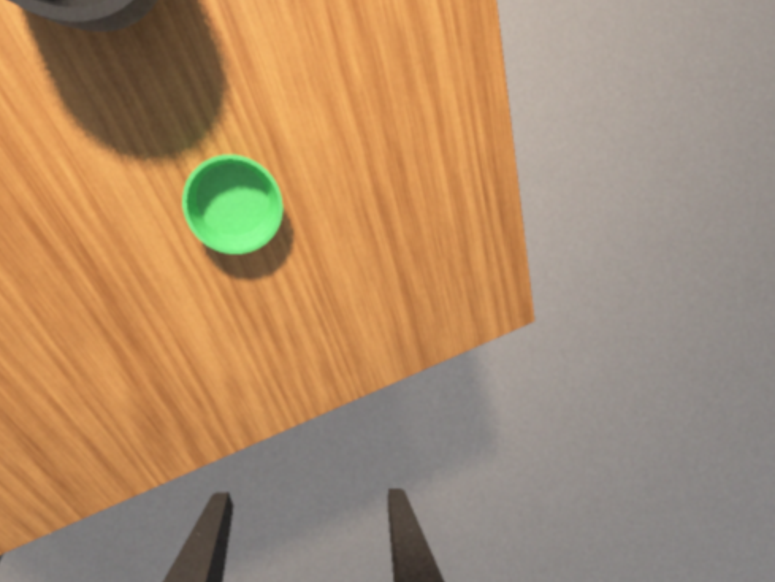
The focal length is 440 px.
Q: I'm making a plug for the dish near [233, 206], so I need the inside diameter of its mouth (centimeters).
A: 5 centimetres.
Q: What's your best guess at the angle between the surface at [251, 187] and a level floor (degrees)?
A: 0 degrees.
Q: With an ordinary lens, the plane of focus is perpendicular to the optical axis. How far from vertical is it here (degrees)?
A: 61 degrees.
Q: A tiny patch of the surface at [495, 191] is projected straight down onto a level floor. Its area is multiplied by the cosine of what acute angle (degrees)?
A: 0 degrees.
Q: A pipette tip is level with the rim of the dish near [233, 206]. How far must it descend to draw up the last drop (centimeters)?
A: 2 centimetres.
